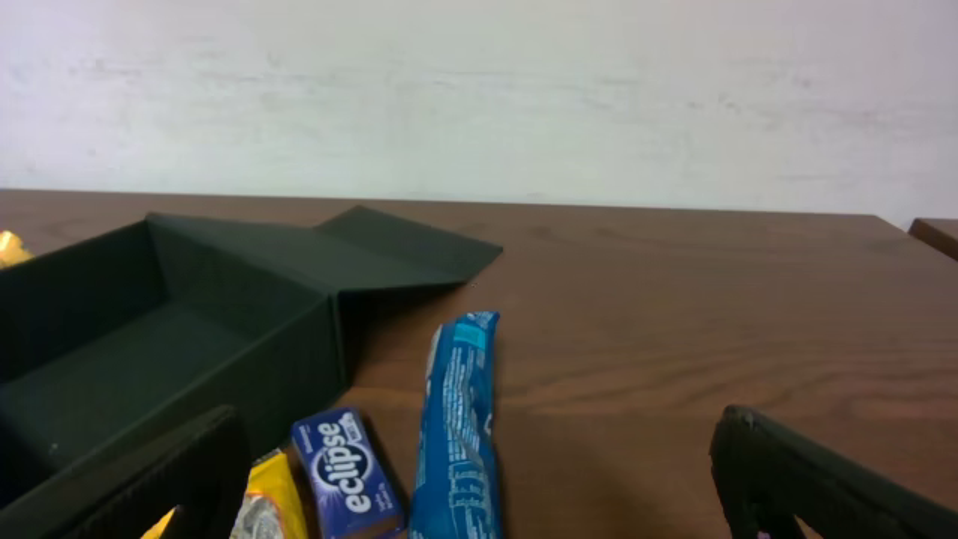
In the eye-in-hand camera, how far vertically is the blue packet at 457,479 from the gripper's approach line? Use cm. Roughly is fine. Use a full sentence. In the end effector frame, the vertical misalignment between the approach axis and the blue packet at 457,479 is 12 centimeters down.
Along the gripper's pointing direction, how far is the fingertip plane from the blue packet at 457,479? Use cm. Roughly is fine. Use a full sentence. The forward offset of the blue packet at 457,479 from the gripper's fingertips along the approach axis is 10 centimeters.
